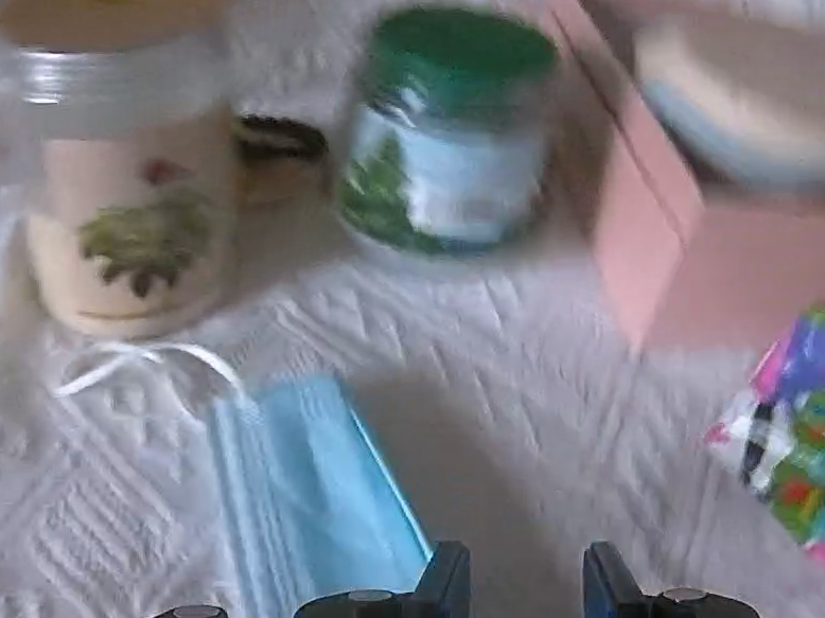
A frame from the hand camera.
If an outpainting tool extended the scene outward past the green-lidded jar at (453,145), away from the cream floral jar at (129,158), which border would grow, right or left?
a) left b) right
b
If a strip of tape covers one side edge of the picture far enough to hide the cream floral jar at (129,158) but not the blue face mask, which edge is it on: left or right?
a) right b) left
b
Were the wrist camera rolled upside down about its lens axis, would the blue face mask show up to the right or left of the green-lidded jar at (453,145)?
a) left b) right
b
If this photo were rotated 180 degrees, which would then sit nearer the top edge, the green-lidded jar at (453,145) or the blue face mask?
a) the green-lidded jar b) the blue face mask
b
